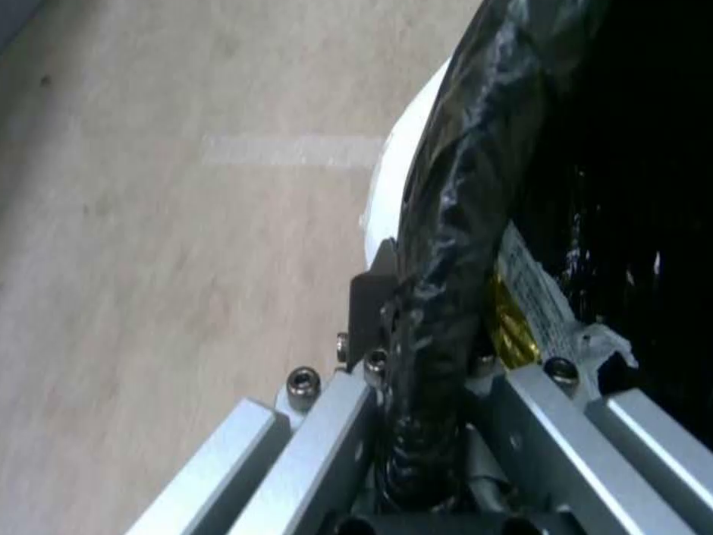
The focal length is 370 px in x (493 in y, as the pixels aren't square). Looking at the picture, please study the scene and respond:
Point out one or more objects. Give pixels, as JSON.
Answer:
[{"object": "yellow-and-white wrapper", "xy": [526, 309]}]

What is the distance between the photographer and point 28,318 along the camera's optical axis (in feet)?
1.694

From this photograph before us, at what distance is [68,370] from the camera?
485 mm

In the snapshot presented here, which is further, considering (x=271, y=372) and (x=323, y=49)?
(x=323, y=49)

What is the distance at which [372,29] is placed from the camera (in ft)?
2.066

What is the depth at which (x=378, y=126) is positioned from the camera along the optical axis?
1.830 ft

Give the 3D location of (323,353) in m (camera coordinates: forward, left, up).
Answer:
(0.455, 0.040, -0.079)

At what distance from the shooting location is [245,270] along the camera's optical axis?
0.505m

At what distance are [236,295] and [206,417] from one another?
12.1 cm

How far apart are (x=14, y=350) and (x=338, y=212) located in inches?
18.51

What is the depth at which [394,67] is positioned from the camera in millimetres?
595

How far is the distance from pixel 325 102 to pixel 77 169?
0.417m

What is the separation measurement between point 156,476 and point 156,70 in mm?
523

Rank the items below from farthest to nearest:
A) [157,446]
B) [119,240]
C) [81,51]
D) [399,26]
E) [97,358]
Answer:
1. [81,51]
2. [399,26]
3. [119,240]
4. [97,358]
5. [157,446]

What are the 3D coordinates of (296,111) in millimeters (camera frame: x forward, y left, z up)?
(589, 94, 186)

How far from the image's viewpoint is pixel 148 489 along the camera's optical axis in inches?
16.74

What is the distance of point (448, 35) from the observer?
604 millimetres

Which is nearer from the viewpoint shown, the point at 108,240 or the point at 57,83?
the point at 108,240
